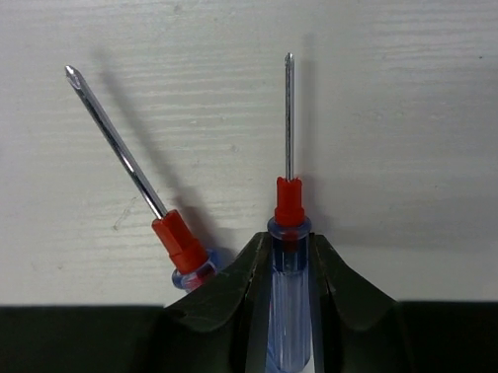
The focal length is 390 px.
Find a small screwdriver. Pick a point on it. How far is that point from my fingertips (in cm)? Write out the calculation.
Where the fingertips would meet: at (289, 242), depth ≈ 14.9 cm
Small screwdriver: at (289, 228), depth ≈ 14.2 cm
Forward = object depth − fingertip depth = 14.2 − 14.9 = -0.7 cm
Right of the fingertips ≈ 0.0 cm
Down from the fingertips ≈ -0.6 cm
Total distance = √(forward² + right² + down²) = √((-0.7)² + 0.0² + (-0.6)²) = 0.9 cm
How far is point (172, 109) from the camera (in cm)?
14.2
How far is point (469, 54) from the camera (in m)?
0.127
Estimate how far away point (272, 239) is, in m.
0.140
